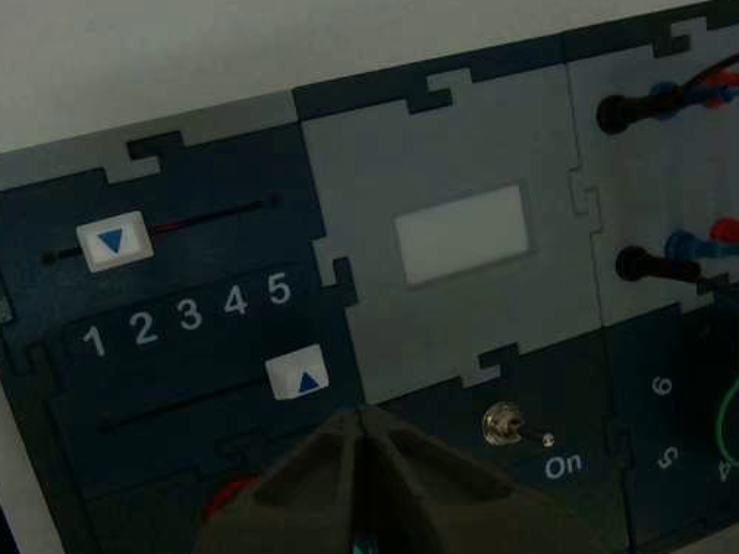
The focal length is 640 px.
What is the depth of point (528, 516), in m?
0.08
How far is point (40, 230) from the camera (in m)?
0.19
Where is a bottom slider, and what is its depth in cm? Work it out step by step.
Position in the image: (296, 377)
Edges: (270, 382), (325, 364)
Size in the image = sqrt((325 - 270)^2 + (382 - 364)^2) = 58 px
True size ≈ 1.8 cm
Depth = focal length * true size / size in the image = 640 * 1.8 / 58 = 19.9 cm
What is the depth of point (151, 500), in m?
0.21
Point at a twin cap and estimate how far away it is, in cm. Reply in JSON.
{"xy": [112, 241], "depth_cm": 17.8}
